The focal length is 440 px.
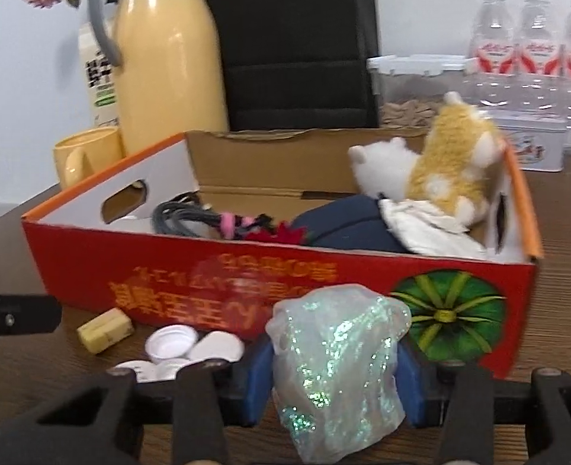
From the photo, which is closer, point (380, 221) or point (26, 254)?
point (380, 221)

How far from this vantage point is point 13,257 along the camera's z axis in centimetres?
40.6

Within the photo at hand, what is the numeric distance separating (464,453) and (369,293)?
8.0 centimetres

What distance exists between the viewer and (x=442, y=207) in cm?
31.3

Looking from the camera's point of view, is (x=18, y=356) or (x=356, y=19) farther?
(x=356, y=19)

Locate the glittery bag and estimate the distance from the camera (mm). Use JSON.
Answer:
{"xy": [336, 369], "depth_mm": 119}

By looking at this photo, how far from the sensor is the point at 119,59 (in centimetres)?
45.9

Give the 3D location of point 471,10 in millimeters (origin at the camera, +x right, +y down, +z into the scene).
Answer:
(253, -315, 526)

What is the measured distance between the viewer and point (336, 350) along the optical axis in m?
0.122

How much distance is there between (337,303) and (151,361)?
0.490 feet

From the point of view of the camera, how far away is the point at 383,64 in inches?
18.98

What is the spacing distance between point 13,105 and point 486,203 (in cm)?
113.3

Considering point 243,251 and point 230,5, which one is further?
point 230,5

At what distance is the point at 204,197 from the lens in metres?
0.477

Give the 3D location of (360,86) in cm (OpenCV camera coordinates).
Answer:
(9.0, -18.2, 52.3)

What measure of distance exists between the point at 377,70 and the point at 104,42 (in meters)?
0.320

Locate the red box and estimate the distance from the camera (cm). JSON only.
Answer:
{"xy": [273, 279], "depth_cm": 21.1}

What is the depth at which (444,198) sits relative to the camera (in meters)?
0.312

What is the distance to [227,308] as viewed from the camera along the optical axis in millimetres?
235
